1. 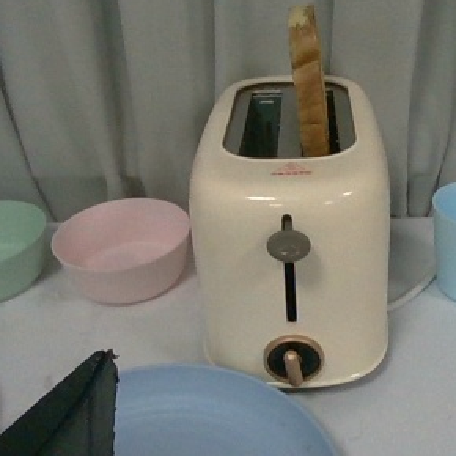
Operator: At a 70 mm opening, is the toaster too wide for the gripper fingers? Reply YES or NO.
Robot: YES
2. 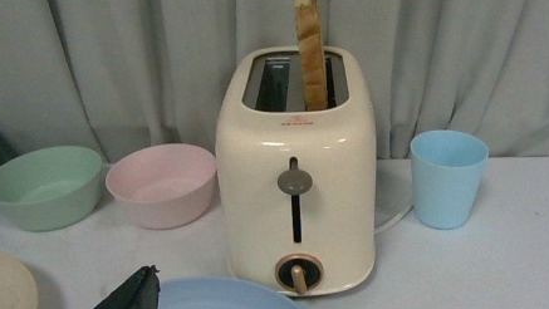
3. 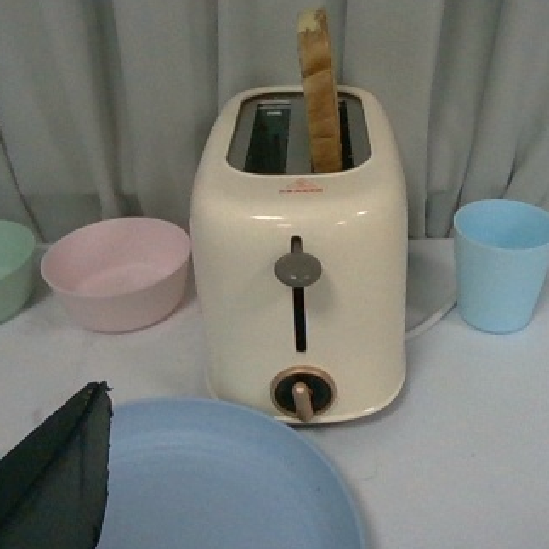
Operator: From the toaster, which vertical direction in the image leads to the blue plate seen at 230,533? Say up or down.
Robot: Down
